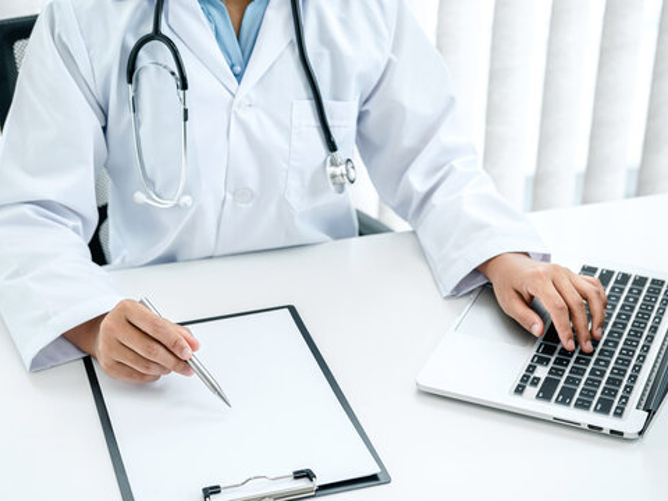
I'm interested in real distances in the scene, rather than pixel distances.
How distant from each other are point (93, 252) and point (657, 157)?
1.45 meters

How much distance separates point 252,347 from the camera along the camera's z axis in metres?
0.97

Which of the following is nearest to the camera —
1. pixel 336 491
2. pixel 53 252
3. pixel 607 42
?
pixel 336 491

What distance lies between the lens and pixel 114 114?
113 cm

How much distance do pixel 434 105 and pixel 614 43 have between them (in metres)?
0.95

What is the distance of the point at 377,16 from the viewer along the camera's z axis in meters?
1.21

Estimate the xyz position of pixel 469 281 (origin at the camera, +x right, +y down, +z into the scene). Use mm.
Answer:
(170, 39, 1103)

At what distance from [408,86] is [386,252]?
0.24 meters

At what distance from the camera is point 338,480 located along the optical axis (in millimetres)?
780

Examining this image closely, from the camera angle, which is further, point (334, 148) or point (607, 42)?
point (607, 42)

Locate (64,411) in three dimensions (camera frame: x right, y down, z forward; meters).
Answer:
(-0.26, 0.16, 0.88)

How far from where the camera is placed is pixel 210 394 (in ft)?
2.93

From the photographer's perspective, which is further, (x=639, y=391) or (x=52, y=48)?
(x=52, y=48)

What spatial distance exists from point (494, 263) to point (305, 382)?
313 millimetres

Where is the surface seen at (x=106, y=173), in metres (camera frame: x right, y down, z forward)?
(-0.32, -0.11, 1.27)

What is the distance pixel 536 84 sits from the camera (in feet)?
6.85

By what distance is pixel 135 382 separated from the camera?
907 millimetres

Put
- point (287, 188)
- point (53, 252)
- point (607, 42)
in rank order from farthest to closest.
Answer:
point (607, 42) → point (287, 188) → point (53, 252)

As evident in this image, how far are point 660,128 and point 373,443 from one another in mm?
1598

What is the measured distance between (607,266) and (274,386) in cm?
49

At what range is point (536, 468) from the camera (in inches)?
31.5

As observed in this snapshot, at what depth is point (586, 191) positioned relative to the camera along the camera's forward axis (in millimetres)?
2186

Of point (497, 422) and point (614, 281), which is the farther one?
point (614, 281)
